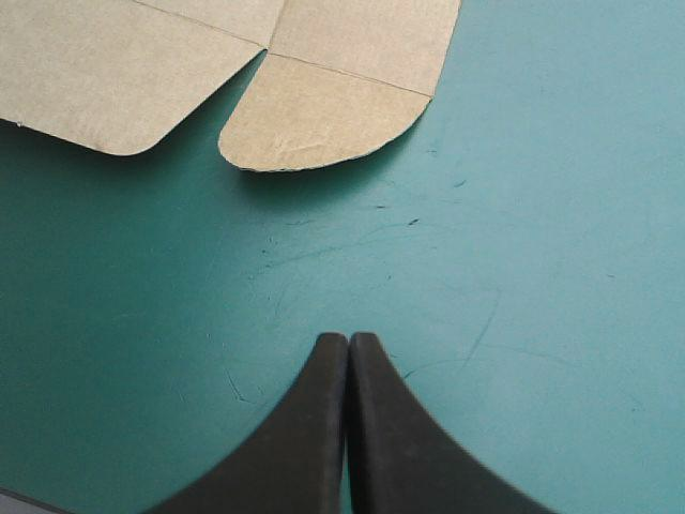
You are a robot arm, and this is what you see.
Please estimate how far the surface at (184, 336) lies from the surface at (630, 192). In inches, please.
9.5 inches

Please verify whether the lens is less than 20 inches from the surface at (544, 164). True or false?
true

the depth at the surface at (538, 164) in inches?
11.1 inches

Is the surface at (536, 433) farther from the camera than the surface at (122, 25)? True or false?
false

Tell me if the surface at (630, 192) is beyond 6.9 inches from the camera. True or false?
true

